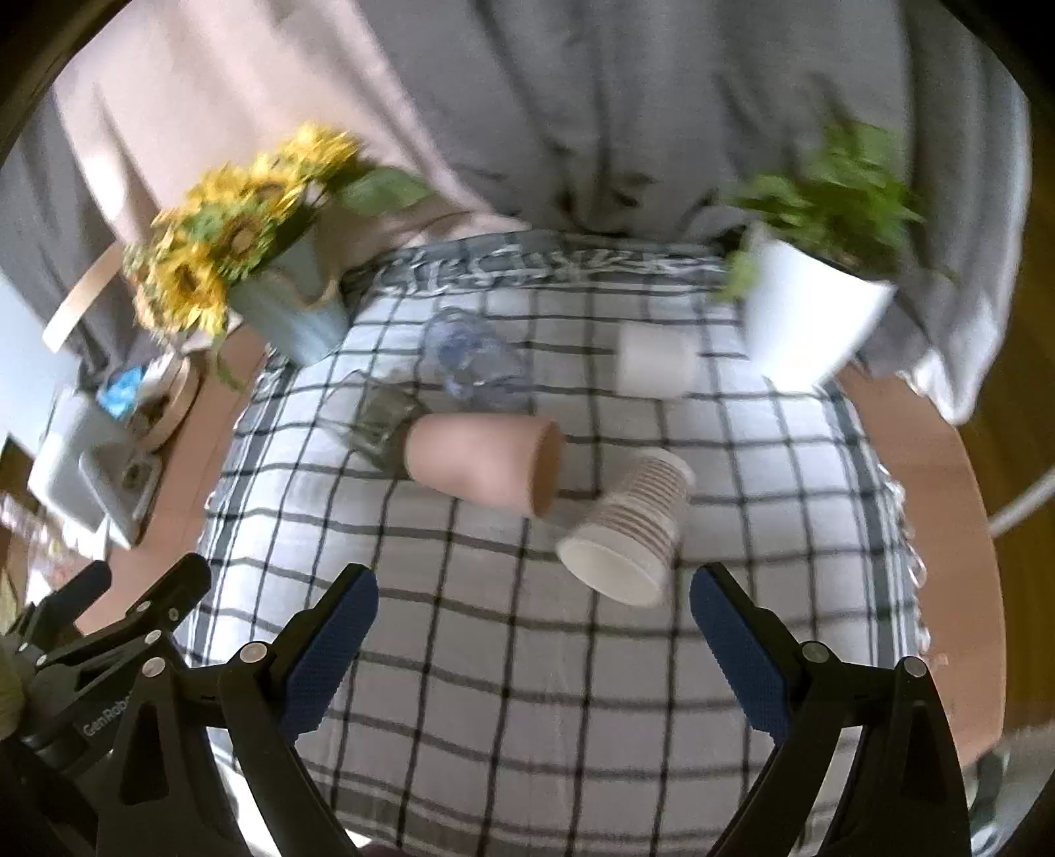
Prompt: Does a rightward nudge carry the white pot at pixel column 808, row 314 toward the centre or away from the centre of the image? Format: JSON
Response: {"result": "away from the centre"}

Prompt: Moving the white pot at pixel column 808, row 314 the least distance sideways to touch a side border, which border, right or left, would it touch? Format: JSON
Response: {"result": "right"}

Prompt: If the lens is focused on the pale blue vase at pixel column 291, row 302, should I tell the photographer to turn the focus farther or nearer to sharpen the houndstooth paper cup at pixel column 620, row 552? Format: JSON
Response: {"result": "nearer"}

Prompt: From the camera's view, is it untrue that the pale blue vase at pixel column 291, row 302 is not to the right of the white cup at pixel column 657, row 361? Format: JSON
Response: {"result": "no"}

